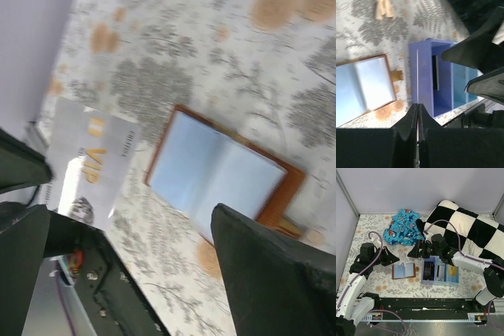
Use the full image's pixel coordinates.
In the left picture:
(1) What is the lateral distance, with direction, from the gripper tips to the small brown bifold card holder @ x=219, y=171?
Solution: right 8.6 centimeters
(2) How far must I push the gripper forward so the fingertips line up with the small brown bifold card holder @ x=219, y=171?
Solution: 10.4 centimeters
